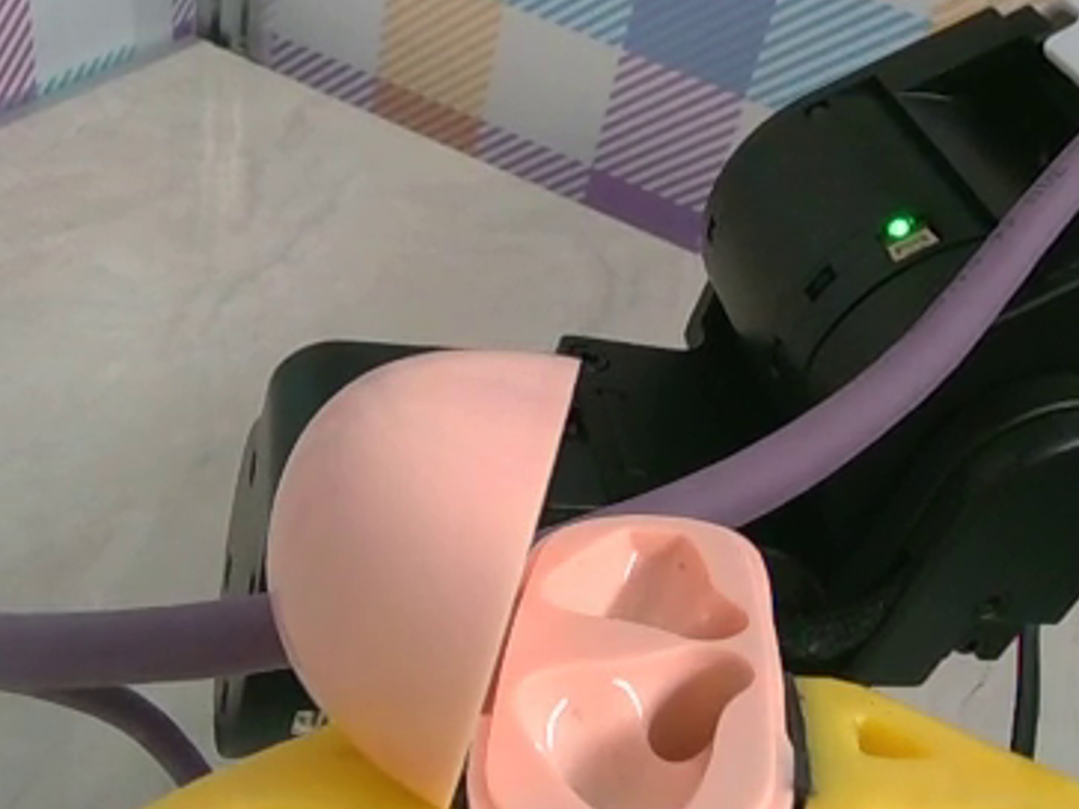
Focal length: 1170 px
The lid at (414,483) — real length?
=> Approximately 2.7cm.
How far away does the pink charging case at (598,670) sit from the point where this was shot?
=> The pink charging case at (598,670) sits about 7.9cm away.
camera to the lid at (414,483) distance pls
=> Depth: 7.1cm.
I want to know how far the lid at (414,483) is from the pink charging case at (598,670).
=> That's roughly 1.9cm.
